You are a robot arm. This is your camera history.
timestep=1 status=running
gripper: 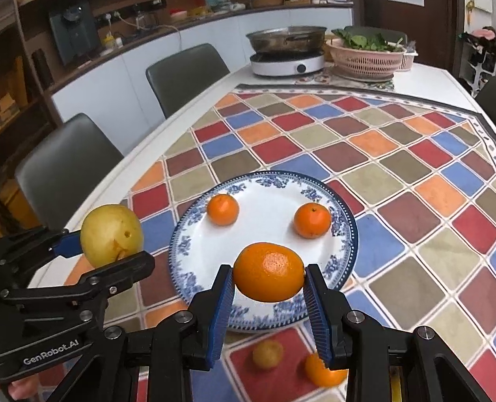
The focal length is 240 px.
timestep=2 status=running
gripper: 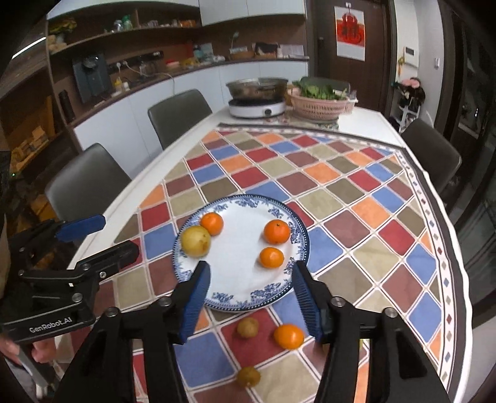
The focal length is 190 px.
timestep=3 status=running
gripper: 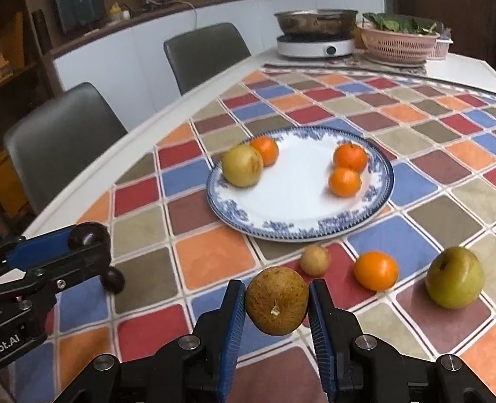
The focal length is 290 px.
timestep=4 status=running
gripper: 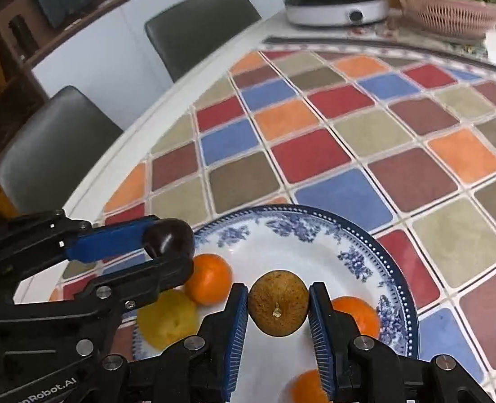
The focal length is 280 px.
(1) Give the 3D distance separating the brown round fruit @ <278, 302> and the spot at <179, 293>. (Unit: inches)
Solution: 4.2
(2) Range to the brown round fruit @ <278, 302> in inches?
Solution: 4.2
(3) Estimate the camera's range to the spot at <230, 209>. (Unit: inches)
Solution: 10.7
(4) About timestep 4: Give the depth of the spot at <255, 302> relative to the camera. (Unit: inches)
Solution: 4.3
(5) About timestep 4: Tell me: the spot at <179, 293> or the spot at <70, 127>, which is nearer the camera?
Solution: spot at <179, 293>
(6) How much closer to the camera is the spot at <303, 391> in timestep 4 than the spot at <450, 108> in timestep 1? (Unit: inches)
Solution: 11.8
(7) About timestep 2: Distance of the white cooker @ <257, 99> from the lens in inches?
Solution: 25.8
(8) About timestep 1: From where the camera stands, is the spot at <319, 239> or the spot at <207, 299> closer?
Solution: spot at <207, 299>
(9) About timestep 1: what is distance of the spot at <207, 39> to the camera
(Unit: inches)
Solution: 52.3
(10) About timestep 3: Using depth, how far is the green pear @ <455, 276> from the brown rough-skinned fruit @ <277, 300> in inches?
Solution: 5.8
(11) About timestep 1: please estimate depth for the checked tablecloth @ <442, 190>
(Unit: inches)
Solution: 10.6
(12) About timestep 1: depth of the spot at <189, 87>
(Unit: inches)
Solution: 33.1
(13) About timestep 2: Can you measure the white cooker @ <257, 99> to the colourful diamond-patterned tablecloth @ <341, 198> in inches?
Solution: 21.1
